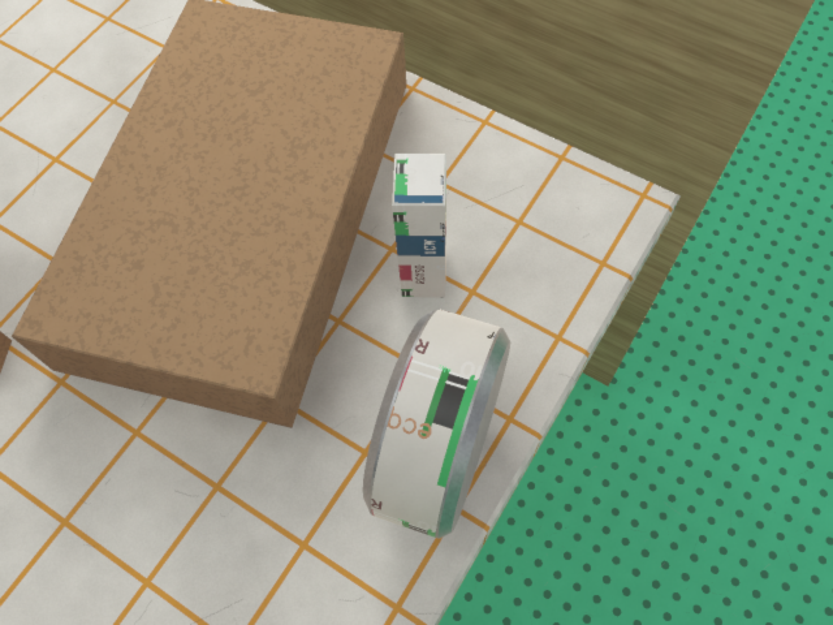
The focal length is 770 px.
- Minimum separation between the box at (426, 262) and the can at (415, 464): 3.2 cm
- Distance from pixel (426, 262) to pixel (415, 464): 11.0 cm
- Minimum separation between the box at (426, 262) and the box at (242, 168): 2.6 cm
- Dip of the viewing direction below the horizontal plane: 64°
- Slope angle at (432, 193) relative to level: 0°
